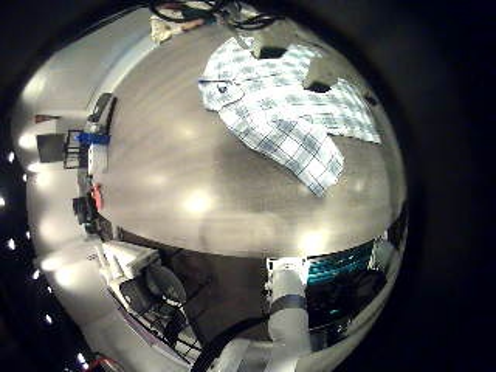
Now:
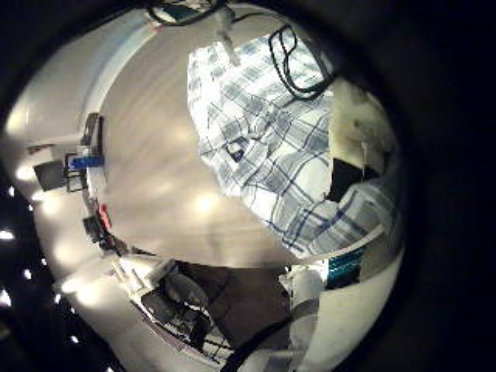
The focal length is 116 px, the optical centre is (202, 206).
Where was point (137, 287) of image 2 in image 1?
[116, 274]
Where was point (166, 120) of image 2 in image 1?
[180, 113]
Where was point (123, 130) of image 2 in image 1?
[135, 115]
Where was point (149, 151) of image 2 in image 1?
[158, 137]
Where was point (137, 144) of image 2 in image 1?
[147, 130]
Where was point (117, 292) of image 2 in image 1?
[95, 277]
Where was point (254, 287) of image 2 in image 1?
[233, 290]
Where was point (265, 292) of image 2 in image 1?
[243, 296]
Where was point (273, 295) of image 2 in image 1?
[251, 300]
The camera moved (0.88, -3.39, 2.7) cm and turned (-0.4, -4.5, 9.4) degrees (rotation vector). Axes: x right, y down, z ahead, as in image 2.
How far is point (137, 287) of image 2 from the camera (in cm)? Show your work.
In image 1: (116, 274)
Lens distortion: too large to triangulate
Depth ≈ 168.3 cm
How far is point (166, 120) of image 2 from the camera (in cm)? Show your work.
In image 1: (180, 113)
Lens distortion: too large to triangulate
Depth ≈ 26.0 cm
